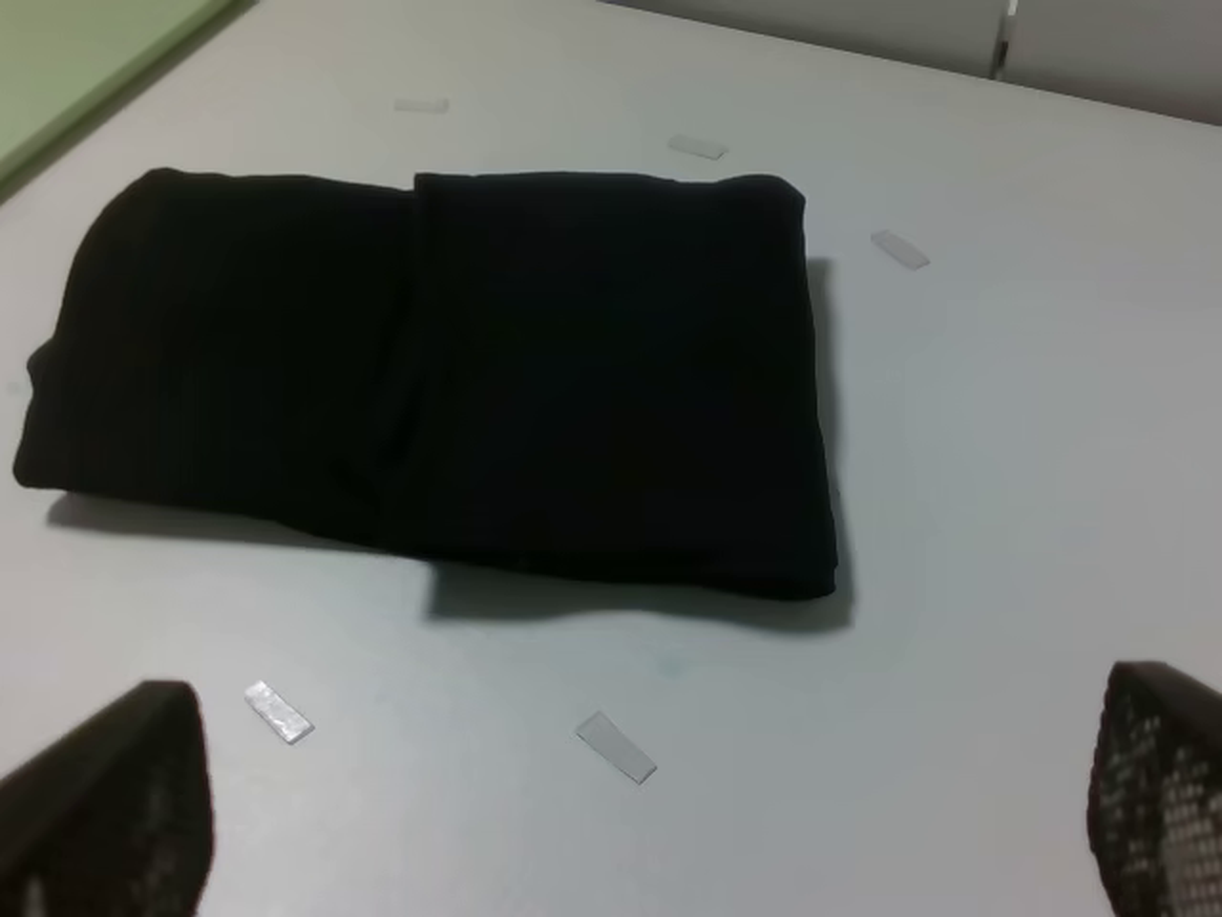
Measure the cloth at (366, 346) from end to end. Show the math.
Actual size ≈ 31.4 cm
Endpoints: (59, 316), (813, 391)
Size in pixels = √((813 − 59)² + (391 − 316)²) = 758 px
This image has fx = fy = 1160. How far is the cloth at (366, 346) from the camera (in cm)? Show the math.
Distance from the camera = focal length × actual size / size in pixels = 1160 × 31.4 / 758 = 48.1 cm
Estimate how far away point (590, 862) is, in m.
0.380
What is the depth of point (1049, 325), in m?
0.536
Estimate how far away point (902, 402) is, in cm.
50.8
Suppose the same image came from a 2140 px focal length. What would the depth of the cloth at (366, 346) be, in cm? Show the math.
Distance from the camera = focal length × actual size / size in pixels = 2140 × 31.4 / 758 = 88.6 cm
